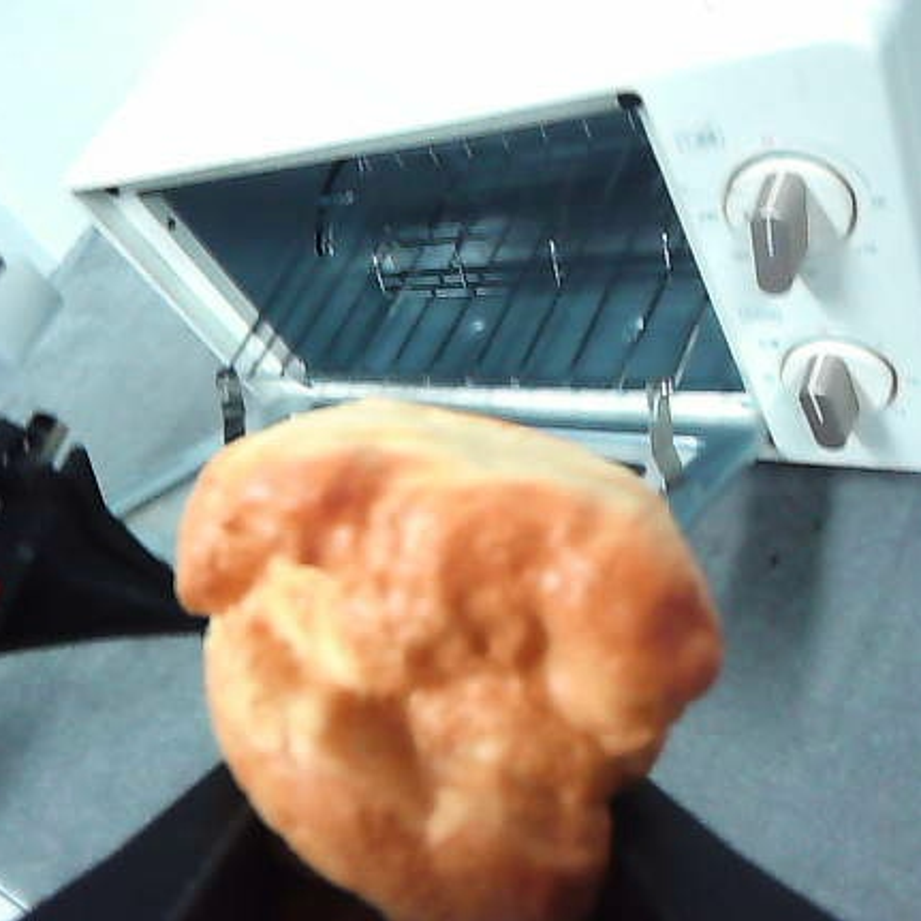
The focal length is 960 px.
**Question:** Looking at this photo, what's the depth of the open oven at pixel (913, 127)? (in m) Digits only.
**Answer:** 0.253

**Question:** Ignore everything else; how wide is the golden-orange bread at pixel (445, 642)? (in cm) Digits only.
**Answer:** 4.8

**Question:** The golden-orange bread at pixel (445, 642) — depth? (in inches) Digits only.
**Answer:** 3.2

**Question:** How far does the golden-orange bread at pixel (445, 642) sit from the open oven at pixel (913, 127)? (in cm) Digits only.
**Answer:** 24.1

